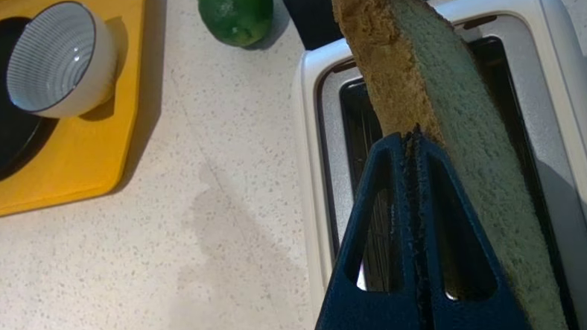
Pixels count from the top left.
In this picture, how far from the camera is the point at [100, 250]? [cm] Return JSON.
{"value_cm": 49}

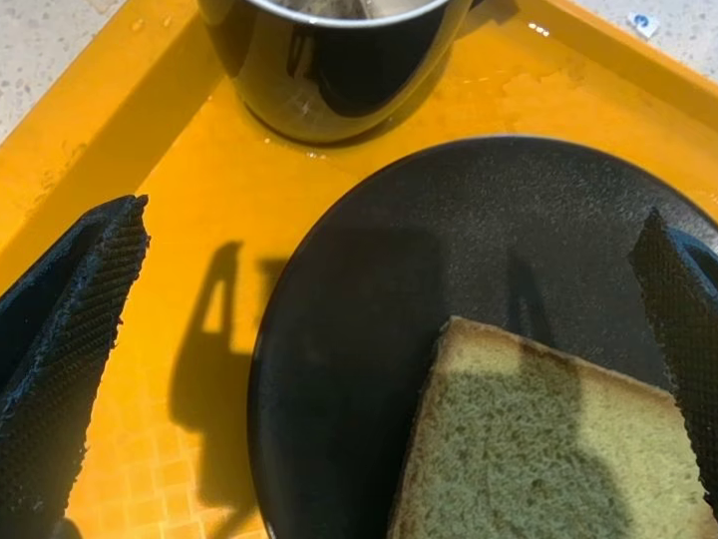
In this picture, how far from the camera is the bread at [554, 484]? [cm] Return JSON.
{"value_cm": 22}

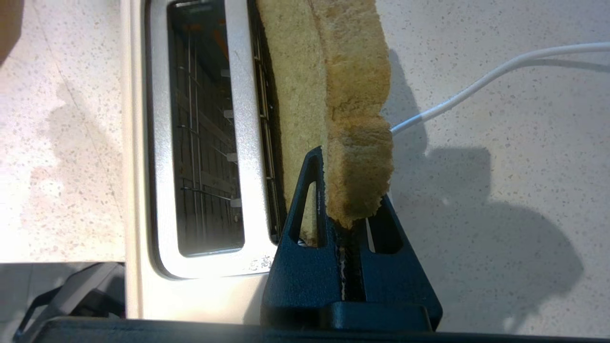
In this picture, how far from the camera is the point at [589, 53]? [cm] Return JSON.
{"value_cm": 31}

